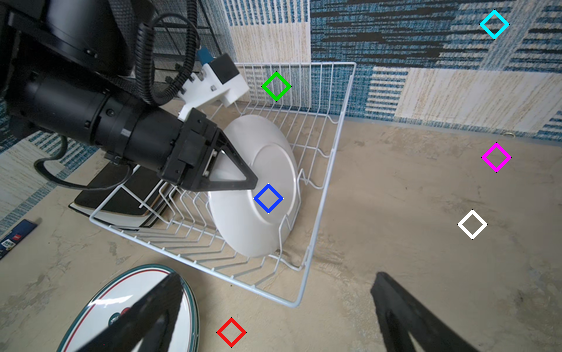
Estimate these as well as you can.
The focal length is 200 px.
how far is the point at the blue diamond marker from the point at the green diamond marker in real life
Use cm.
The 3D distance between the point at the green diamond marker and the point at the blue diamond marker comes to 38.1 cm.

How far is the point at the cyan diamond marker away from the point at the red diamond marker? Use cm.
The point at the cyan diamond marker and the point at the red diamond marker sit about 60.6 cm from each other.

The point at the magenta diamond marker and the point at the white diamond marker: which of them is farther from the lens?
Measured from the camera, the farther of the point at the magenta diamond marker and the point at the white diamond marker is the point at the magenta diamond marker.

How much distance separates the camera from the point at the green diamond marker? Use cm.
Relative to the camera, the point at the green diamond marker sits at a depth of 55.4 cm.

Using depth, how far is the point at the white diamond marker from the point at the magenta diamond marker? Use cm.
Measured in 3D, the distance from the point at the white diamond marker to the point at the magenta diamond marker is 15.7 cm.

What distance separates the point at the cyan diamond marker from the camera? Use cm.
The point at the cyan diamond marker appears at a camera distance of 32.0 cm.

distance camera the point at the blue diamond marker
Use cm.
The point at the blue diamond marker sits 27.5 cm from the camera.

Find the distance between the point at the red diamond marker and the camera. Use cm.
Looking through the camera, the point at the red diamond marker is about 28.3 cm away.

